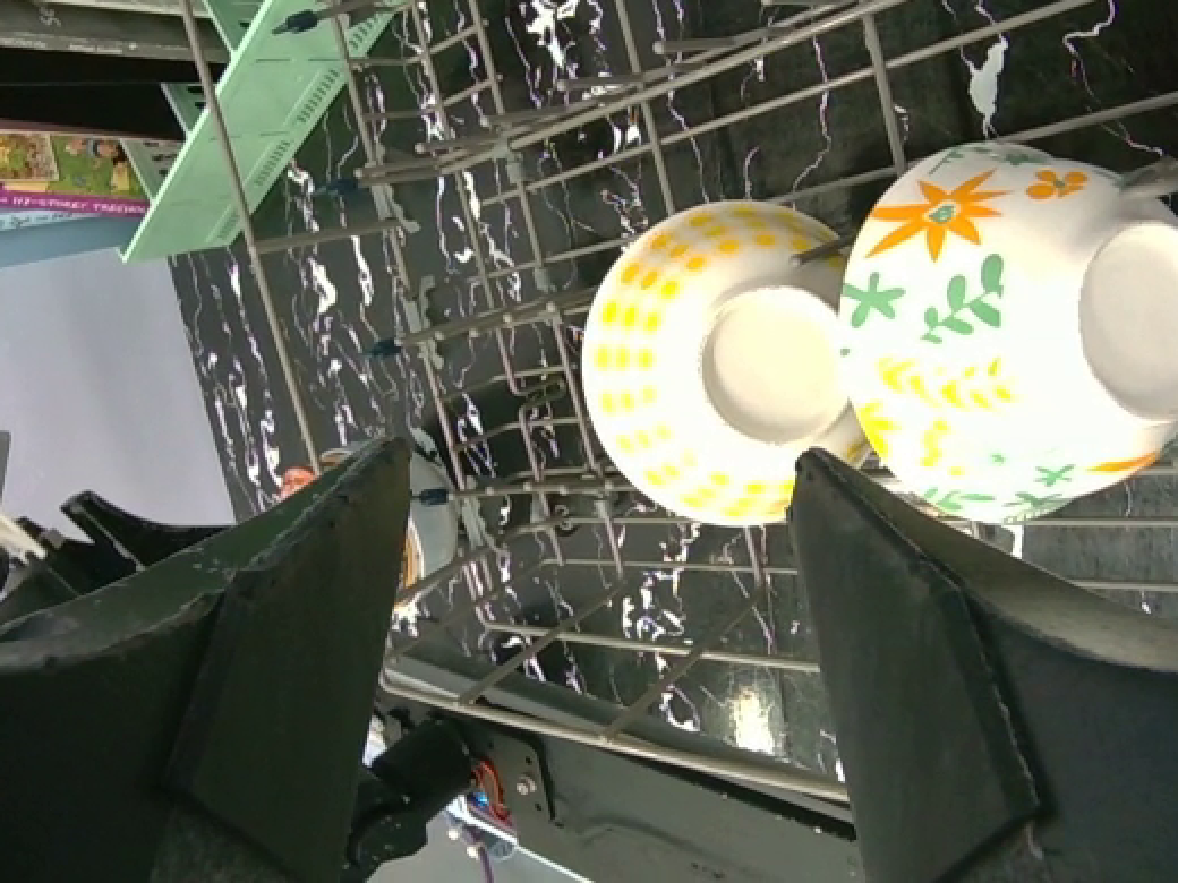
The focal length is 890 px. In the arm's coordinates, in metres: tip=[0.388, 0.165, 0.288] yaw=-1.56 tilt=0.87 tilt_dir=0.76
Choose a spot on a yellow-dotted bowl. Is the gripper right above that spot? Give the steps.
Yellow-dotted bowl: pixel (719, 365)
Going straight down, the gripper lands at: (894, 315)
Offset right in the image ~ -0.055 m
Offset up in the image ~ -0.024 m
Image right, in the arm's axes = (cos(yaw), sin(yaw)) = (cos(-1.56), sin(-1.56)) = (0.011, -1.000)
Image up, in the arm's axes = (-sin(yaw), cos(yaw)) = (1.000, 0.011)
Move = offset right * image right + offset up * image up = -0.055 * (0.011, -1.000) + (-0.024) * (1.000, 0.011) = (-0.025, 0.055) m
Target = tip + move = (0.388, 0.165) + (-0.025, 0.055) = (0.363, 0.220) m
Length of the move = sqrt((-0.025)**2 + 0.055**2) = 0.060 m
Lined up (within 0.02 m)? 0.060 >= 0.02, so no
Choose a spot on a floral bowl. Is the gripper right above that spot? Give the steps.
Floral bowl: pixel (1036, 329)
Going straight down, the gripper lands at: (894, 315)
Offset right in the image ~ 0.037 m
Offset up in the image ~ 0.002 m
Image right, in the arm's axes = (cos(yaw), sin(yaw)) = (cos(-1.56), sin(-1.56)) = (0.011, -1.000)
Image up, in the arm's axes = (-sin(yaw), cos(yaw)) = (1.000, 0.011)
Move = offset right * image right + offset up * image up = 0.037 * (0.011, -1.000) + 0.002 * (1.000, 0.011) = (0.002, -0.037) m
Target = tip + move = (0.388, 0.165) + (0.002, -0.037) = (0.390, 0.128) m
Length of the move = sqrt(0.002**2 + (-0.037)**2) = 0.037 m
Lined up (within 0.02 m)? 0.037 >= 0.02, so no
